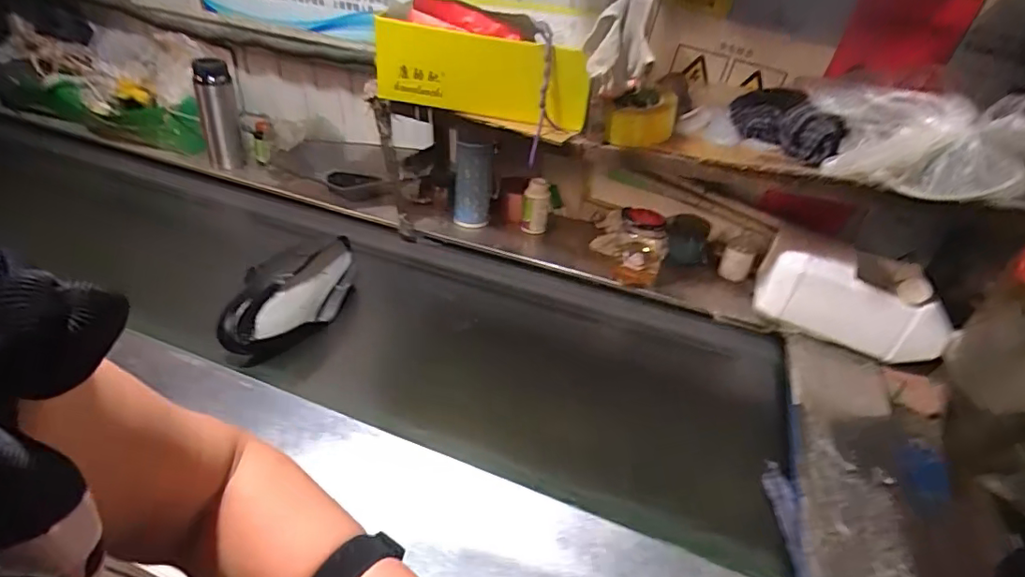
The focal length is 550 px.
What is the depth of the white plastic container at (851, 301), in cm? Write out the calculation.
Opposite edges: (763, 275), (947, 343)
Physical size parallel to the image plane ≈ 31.5 cm
Apparent size = sqrt((947 - 763)^2 + (343 - 275)^2) = 196 px
Depth = focal length * physical size / apparent size = 550 * 31.5 / 196 = 88.4 cm
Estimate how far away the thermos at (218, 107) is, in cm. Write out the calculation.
Opposite edges: (208, 57), (230, 171)
Physical size parallel to the image plane ≈ 24.3 cm
Apparent size = sqrt((230 - 208)^2 + (171 - 57)^2) = 116 px
Depth = focal length * physical size / apparent size = 550 * 24.3 / 116 = 115.2 cm
